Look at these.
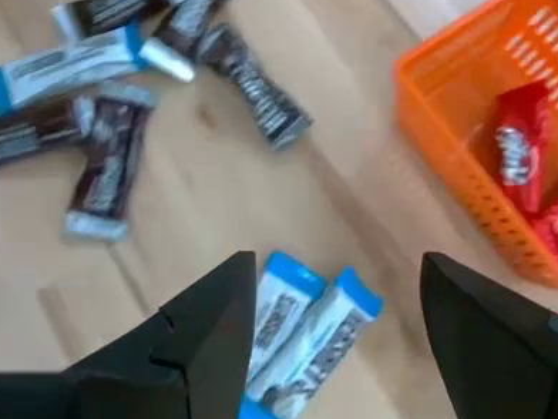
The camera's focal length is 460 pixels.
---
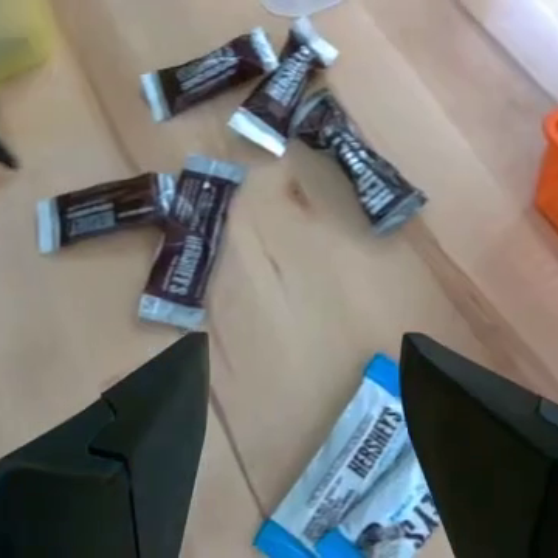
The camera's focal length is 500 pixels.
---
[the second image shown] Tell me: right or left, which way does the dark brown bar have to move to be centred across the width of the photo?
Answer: Left.
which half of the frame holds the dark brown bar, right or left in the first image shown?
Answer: Left.
